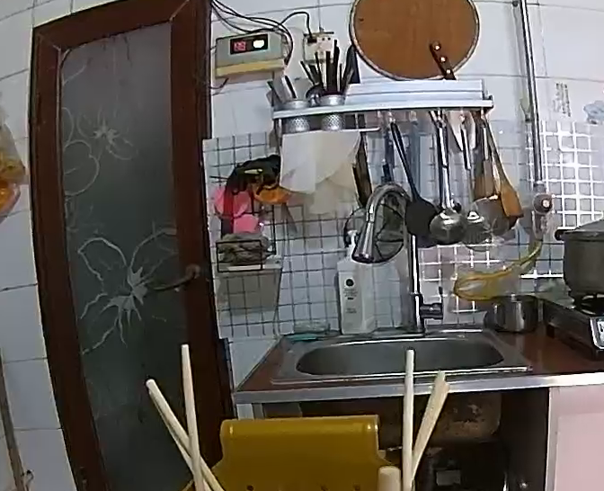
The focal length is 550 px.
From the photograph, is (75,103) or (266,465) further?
(75,103)

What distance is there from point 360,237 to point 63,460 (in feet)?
4.27

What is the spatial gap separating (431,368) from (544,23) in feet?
3.71

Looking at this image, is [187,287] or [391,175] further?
[187,287]

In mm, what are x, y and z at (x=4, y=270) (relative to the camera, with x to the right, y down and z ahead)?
(-1044, 29, 1753)

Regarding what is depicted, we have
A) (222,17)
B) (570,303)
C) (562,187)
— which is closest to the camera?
(570,303)

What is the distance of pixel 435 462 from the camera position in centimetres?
131.3

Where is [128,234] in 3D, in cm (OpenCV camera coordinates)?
(-54.8, -5.4, 170.1)

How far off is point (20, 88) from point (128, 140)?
19.81 inches

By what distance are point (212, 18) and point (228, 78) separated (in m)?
0.23

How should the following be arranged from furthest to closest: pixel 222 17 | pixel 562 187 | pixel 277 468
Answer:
pixel 222 17, pixel 562 187, pixel 277 468

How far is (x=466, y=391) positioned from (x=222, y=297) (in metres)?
0.83

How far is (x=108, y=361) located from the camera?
1.73m

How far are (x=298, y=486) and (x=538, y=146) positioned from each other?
140.0 centimetres

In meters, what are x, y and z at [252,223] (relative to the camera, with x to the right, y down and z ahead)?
(-0.142, -0.065, 1.581)

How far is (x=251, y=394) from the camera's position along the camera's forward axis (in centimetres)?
102.3

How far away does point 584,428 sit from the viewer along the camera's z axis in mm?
973

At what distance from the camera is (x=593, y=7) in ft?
4.85

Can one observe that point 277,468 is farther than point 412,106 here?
No

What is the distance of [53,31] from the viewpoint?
67.50 inches

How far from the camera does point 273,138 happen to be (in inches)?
63.04

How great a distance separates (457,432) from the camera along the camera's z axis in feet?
3.48

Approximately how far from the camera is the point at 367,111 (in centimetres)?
149.9
